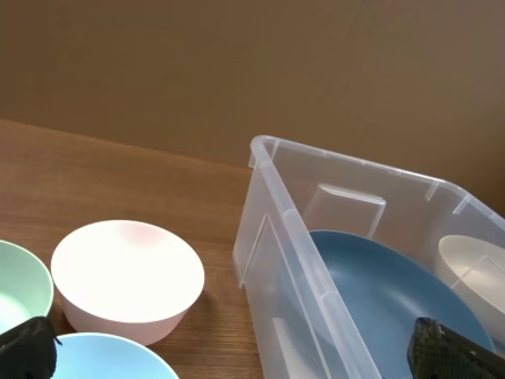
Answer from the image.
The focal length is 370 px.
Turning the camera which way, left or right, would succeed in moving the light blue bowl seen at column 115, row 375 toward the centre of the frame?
Left.

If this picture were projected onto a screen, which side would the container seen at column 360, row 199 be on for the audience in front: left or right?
Right.

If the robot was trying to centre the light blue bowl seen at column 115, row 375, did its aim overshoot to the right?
Yes.

